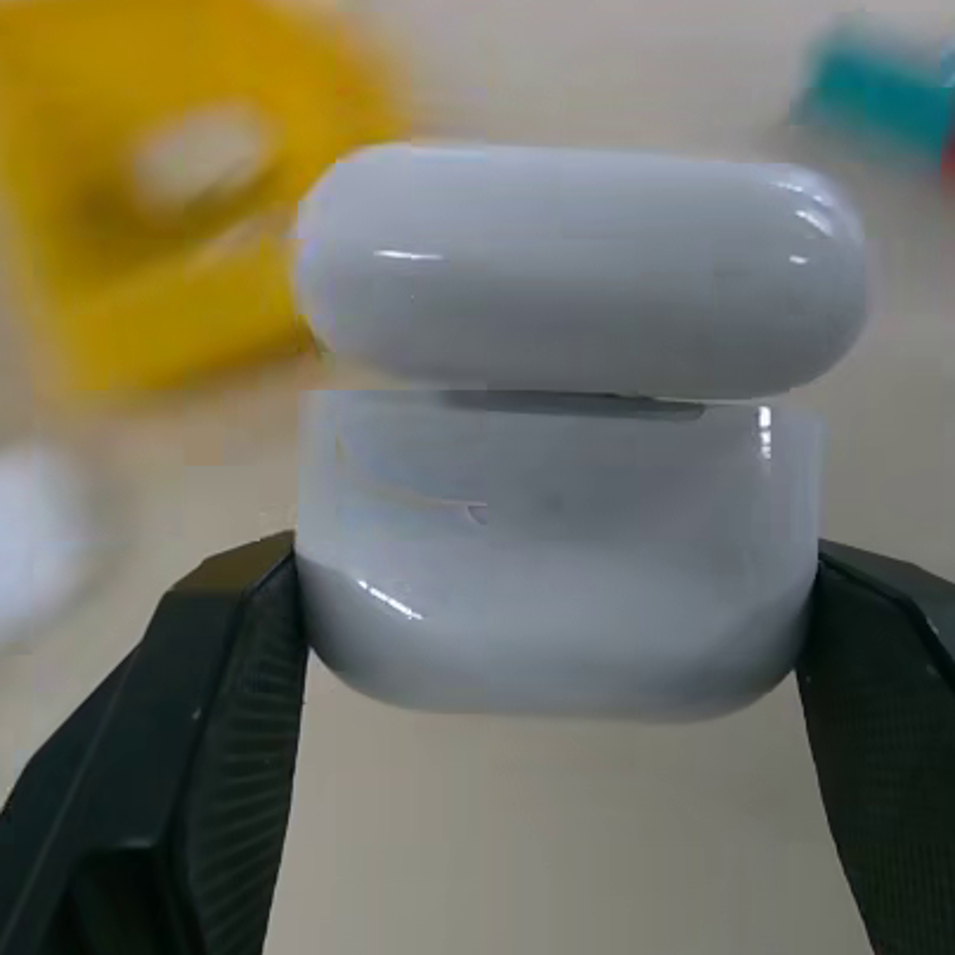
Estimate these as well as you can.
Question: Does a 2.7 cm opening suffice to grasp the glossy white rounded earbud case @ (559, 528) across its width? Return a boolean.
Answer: false

